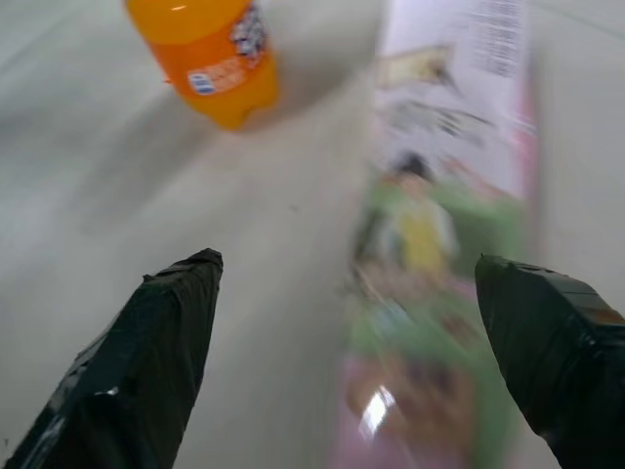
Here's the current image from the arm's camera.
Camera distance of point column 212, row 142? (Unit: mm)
228 mm
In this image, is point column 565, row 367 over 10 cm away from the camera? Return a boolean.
false
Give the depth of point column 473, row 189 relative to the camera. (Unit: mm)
161 mm
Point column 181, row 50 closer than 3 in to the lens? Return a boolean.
false
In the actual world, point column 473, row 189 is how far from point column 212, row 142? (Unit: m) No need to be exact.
0.15 m
